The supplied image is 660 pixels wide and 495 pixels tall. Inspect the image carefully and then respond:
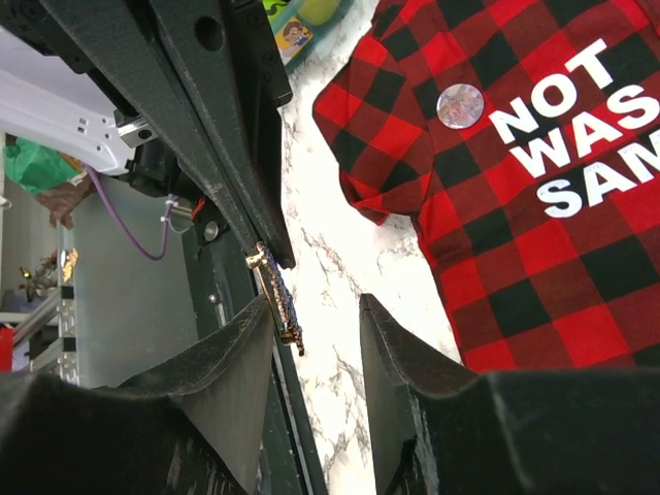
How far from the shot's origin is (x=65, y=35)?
129 millimetres

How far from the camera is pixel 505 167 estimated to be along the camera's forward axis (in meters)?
0.365

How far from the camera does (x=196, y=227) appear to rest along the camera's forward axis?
63.6 centimetres

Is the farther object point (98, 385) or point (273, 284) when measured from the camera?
point (98, 385)

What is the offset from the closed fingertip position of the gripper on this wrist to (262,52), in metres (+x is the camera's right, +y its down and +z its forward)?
(-0.022, -0.099, 0.013)

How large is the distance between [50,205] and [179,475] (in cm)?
99.9

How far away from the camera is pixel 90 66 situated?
0.140m

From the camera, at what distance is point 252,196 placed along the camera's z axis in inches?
5.40

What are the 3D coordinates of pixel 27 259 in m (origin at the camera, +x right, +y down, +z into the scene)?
(-1.563, 0.049, 2.047)

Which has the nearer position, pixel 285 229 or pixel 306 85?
pixel 285 229

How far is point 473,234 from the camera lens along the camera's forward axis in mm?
375

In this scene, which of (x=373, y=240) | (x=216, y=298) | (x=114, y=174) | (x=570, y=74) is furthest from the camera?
(x=216, y=298)

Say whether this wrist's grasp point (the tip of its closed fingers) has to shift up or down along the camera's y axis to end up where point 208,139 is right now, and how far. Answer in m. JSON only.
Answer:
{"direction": "up", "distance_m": 0.056}

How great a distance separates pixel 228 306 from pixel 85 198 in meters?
0.539

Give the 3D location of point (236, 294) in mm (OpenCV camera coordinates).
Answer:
(-133, 62, 559)

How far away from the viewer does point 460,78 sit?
39.5cm

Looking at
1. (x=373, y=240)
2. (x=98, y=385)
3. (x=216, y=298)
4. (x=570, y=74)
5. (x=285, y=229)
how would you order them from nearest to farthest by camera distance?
(x=285, y=229)
(x=570, y=74)
(x=373, y=240)
(x=216, y=298)
(x=98, y=385)

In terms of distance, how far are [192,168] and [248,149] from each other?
0.065 feet

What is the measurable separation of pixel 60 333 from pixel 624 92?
98.7 cm

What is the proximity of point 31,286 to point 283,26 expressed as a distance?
2.015m

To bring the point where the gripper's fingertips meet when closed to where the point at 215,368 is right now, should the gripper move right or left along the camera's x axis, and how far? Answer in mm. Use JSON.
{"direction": "left", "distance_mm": 18}

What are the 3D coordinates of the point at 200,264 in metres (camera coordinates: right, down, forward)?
(-0.202, 0.022, 0.617)

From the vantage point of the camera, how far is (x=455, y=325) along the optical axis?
0.360m

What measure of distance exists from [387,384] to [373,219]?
36.0 centimetres

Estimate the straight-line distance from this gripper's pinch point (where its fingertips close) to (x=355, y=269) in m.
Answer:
0.305

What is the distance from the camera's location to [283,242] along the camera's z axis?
0.145 meters

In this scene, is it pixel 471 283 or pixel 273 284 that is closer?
pixel 273 284
